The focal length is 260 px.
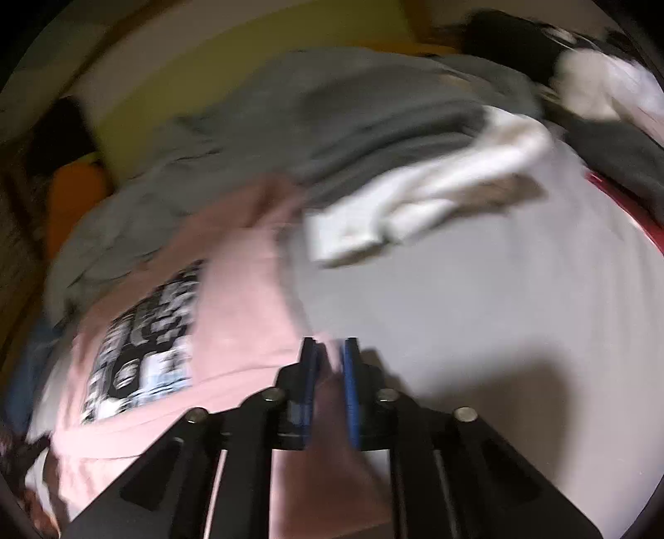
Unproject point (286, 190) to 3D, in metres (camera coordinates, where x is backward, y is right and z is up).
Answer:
(-0.349, -0.066, 0.129)

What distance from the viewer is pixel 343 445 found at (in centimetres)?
9.7

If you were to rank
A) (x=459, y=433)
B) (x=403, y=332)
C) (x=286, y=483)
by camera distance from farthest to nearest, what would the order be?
(x=403, y=332), (x=286, y=483), (x=459, y=433)

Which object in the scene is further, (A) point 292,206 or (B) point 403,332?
(A) point 292,206

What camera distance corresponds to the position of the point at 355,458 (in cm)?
9.2

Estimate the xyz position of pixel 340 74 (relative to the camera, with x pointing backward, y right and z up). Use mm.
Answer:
(-444, 17, 468)

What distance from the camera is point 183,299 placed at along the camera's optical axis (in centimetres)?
24.9

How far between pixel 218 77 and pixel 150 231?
25.88 inches

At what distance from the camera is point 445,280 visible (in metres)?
0.142

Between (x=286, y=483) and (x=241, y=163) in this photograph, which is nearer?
(x=286, y=483)

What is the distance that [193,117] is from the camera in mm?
681

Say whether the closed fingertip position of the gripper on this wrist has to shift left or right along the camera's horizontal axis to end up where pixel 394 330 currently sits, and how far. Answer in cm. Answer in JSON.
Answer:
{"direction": "right", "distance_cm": 3.2}

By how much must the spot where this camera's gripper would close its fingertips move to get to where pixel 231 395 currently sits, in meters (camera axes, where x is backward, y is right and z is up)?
(-0.006, -0.062, -0.034)

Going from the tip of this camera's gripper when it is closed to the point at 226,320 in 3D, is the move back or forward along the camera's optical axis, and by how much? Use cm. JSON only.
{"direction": "forward", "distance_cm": 5.4}

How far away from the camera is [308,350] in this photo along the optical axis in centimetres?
11.0

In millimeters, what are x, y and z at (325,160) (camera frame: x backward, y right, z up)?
(-167, -5, 84)

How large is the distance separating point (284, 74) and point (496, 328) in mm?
758

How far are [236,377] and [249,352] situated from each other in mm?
18

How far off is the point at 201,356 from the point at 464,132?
0.251 metres

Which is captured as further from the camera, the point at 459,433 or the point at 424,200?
the point at 424,200

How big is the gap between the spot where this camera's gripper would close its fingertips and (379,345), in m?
0.024

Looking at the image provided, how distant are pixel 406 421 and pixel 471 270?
0.108 meters

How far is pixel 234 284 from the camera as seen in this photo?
0.214 m

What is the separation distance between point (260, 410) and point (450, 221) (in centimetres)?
17.7

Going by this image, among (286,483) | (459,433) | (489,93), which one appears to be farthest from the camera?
(489,93)

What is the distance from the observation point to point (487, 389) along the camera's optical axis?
9.1 centimetres

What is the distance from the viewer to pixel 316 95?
196mm
